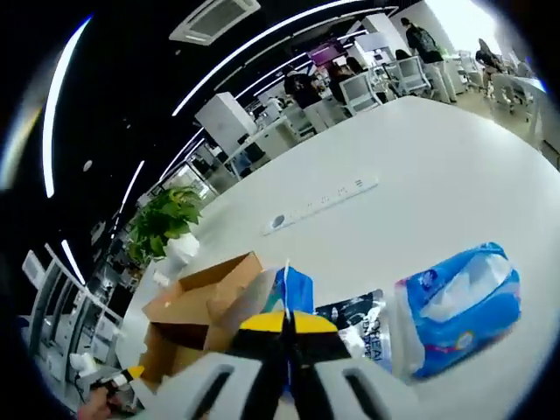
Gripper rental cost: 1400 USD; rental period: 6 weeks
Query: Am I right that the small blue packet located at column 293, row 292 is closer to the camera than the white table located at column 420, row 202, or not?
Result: yes
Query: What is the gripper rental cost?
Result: 1400 USD
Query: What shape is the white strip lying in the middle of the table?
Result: Long, narrow and straight
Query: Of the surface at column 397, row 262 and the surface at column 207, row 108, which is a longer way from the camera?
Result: the surface at column 207, row 108
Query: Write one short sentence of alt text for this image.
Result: A gripper with yellow-tipped fingers works over a white table with packets and an open cardboard box in a busy office.
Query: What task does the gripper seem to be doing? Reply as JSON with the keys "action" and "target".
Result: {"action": "picking up or placing", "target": "blue item beside the cardboard box"}
